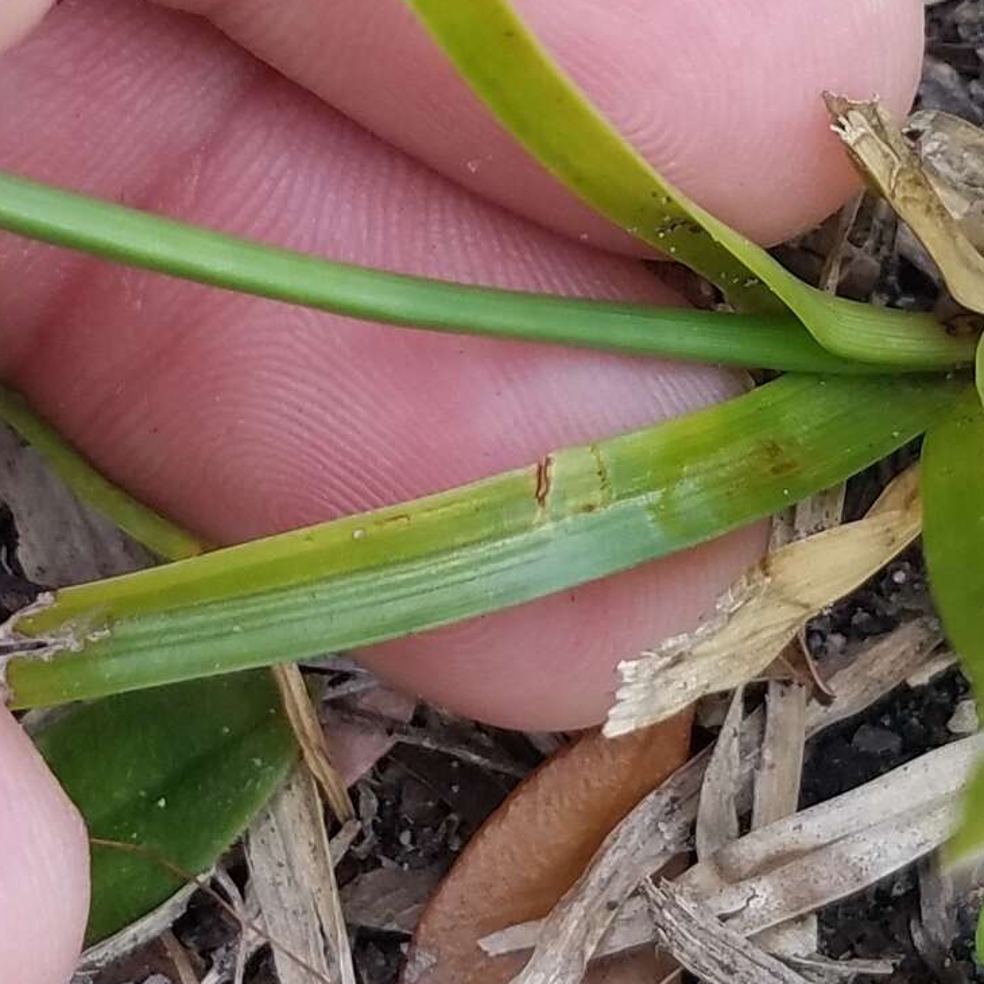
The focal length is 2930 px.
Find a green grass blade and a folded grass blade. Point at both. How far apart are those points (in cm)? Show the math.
Green grass blade: pixel (293, 267), depth ≈ 10.6 cm
Folded grass blade: pixel (467, 543), depth ≈ 10.9 cm
Difference in the image plane ≈ 1.2 cm
Depth difference = 10.9 − 10.6 = 0.3 cm
Straight-line distance = √(difference in the image plane² + depth difference²) = √(1.2² + 0.3²) = 1.2 cm
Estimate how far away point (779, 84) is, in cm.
11.6
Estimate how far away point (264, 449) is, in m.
0.123
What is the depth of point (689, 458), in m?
0.112
